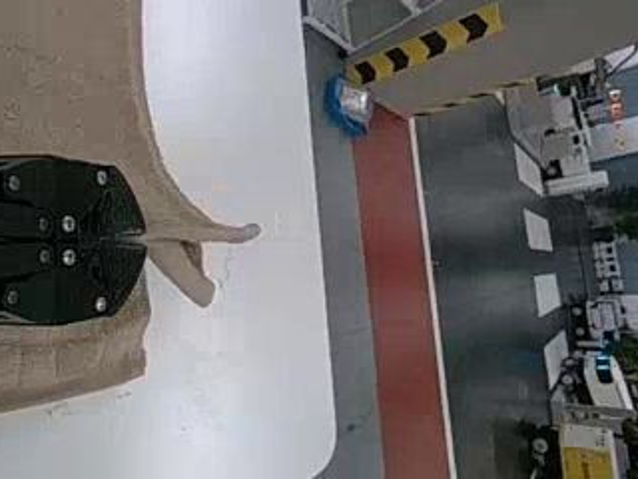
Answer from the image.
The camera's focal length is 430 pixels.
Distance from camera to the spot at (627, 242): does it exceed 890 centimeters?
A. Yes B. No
A.
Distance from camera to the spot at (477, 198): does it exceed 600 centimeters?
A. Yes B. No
B.
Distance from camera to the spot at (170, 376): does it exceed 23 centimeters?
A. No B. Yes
B.
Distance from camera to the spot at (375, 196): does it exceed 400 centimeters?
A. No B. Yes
A.
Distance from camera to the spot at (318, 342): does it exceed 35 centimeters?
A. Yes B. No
A.
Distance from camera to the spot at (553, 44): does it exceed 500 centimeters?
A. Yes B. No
B.
